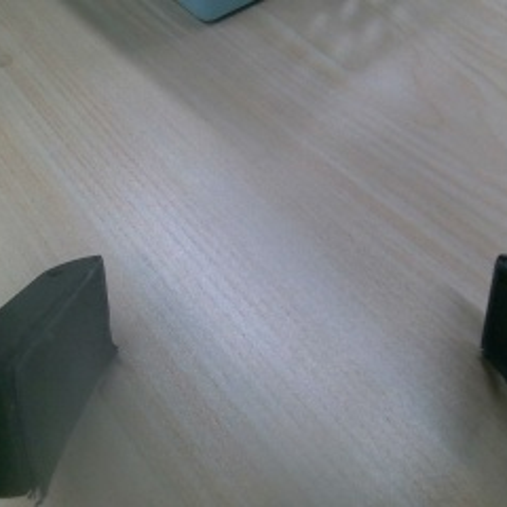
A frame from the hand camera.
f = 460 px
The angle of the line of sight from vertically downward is 28 deg.
